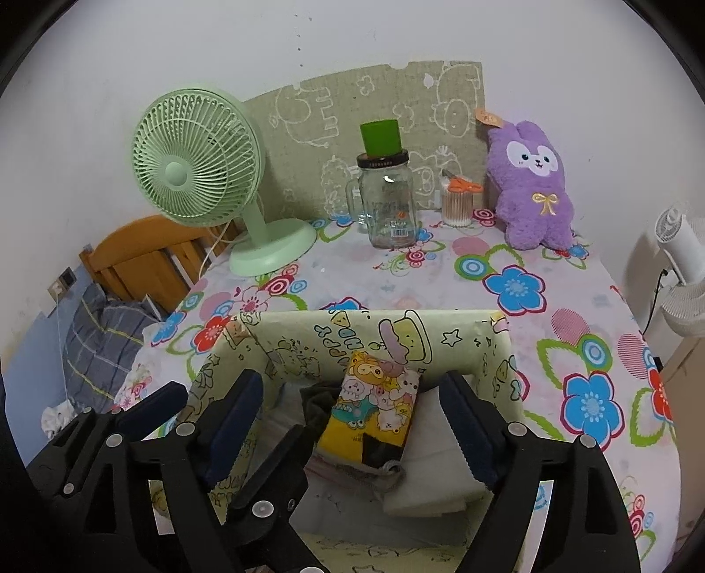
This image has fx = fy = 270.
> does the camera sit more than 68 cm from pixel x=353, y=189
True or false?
False.
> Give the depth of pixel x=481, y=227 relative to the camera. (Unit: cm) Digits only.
39.7
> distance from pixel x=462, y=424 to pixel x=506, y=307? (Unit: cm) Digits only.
23.1
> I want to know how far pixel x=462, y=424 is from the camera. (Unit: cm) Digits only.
8.4
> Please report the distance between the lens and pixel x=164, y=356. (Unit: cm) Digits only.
32.5
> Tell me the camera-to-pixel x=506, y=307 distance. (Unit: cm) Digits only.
26.8
